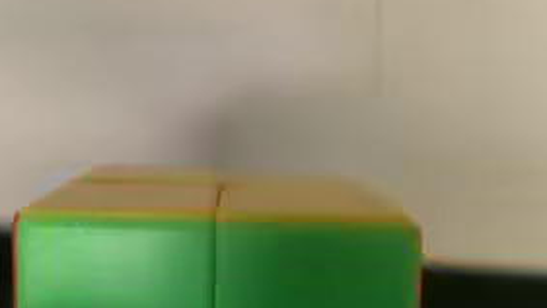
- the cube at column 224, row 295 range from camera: 8 centimetres.
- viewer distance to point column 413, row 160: 23 centimetres.
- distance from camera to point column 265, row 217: 8 centimetres.
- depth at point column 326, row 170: 22 centimetres.
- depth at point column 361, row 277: 8 centimetres.
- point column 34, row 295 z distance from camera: 8 centimetres.
